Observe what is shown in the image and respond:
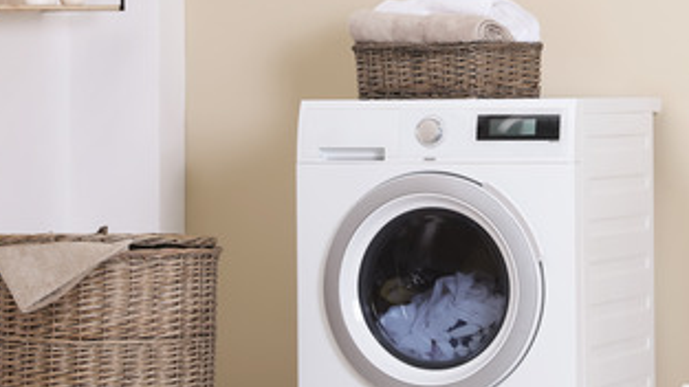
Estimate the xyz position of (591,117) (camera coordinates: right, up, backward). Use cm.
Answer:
(47, 14, -386)

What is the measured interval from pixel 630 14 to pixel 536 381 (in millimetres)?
876

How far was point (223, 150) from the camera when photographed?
4.62 meters

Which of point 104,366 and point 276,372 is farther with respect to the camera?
point 276,372

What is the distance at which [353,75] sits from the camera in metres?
4.48

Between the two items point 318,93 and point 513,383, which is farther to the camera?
point 318,93

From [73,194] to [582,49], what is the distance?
1.20 m

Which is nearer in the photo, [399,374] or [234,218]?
[399,374]

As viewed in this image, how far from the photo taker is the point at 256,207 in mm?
4588

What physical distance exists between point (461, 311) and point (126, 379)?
645 millimetres

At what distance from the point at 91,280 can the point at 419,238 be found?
2.06 feet

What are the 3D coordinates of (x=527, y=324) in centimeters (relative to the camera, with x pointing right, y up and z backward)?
(34, -24, -380)

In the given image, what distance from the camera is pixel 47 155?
4.55 metres

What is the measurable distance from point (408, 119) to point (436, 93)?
0.11 m

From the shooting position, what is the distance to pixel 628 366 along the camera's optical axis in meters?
4.04

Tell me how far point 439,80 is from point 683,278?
27.5 inches

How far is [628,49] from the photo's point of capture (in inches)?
167

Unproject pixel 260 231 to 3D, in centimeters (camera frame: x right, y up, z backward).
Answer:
(-19, -9, -458)

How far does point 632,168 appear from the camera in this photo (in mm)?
4050

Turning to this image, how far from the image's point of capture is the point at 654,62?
4.22 m

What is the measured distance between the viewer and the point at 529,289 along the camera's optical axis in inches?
149
